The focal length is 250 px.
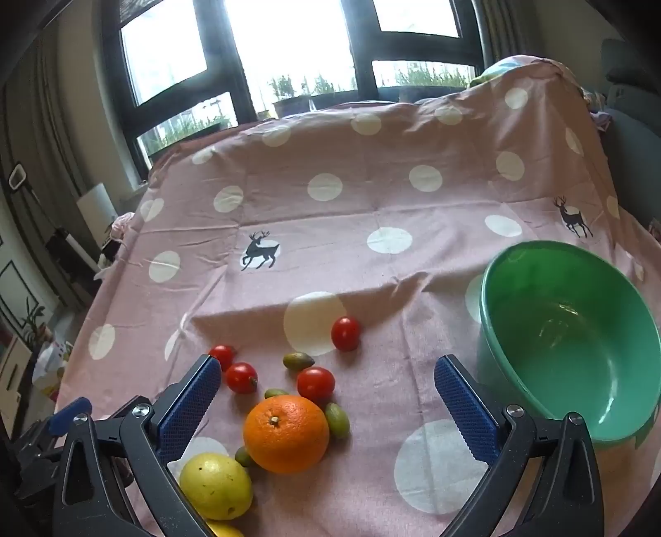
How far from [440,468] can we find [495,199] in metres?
0.449

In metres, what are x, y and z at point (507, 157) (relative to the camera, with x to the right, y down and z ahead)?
(0.372, -0.261, 0.387)

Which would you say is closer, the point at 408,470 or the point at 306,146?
the point at 408,470

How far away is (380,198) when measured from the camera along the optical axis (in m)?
0.436

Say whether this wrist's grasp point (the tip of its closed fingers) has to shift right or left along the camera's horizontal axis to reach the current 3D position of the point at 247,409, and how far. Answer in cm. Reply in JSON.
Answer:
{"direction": "left", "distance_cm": 7.7}

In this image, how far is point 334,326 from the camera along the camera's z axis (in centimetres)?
24.1

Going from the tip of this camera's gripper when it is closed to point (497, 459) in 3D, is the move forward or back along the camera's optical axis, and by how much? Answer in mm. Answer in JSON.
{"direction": "back", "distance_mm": 85}

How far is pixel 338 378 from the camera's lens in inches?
8.57

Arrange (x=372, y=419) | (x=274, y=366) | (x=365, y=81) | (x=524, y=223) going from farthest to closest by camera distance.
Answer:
1. (x=365, y=81)
2. (x=524, y=223)
3. (x=274, y=366)
4. (x=372, y=419)

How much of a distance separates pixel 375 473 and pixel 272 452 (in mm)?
75

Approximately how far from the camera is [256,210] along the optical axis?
17.95 inches

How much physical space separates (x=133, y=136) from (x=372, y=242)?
4.455 feet

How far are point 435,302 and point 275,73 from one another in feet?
4.144

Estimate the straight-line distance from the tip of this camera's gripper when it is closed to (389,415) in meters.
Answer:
0.090

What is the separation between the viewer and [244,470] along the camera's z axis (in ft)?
0.462

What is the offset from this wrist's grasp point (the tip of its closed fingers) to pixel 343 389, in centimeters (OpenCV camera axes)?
(1.1, 5.6, 7.9)

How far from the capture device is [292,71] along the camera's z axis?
2.932 ft

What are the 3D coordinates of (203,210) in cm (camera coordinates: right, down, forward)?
(-25.4, -14.7, 46.0)

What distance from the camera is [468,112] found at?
1.373 feet

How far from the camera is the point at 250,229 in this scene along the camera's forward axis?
17.08 inches

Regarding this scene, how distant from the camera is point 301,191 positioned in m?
0.462

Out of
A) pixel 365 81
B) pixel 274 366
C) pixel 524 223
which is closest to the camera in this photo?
pixel 274 366

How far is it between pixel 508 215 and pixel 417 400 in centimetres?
36.8

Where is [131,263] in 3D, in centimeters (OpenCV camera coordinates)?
(-38.3, -3.8, 38.8)

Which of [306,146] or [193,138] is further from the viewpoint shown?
[193,138]

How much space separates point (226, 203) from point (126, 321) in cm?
29.7

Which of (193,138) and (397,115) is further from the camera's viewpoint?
(193,138)
